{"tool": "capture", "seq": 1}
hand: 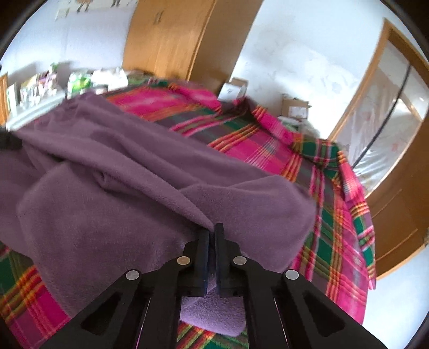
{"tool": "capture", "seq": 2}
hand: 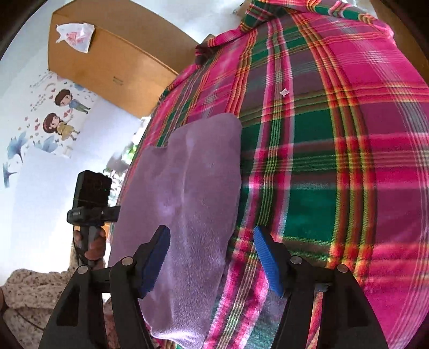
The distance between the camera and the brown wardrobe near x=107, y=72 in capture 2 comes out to 92.0 cm.
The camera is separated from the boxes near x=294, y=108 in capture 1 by 96.5 cm.
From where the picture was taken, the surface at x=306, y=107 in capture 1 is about 93.0 cm away.
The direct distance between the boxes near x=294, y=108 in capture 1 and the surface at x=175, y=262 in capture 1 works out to 120.1 cm.
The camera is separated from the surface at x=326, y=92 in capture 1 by 87.1 cm.
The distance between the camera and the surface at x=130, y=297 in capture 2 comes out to 4.9 cm.
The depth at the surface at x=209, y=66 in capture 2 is 37.8 cm.
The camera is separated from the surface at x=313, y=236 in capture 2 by 9.1 cm.
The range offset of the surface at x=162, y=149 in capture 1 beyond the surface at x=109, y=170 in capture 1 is 9.1 cm.
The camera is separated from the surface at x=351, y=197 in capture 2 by 8.0 cm.
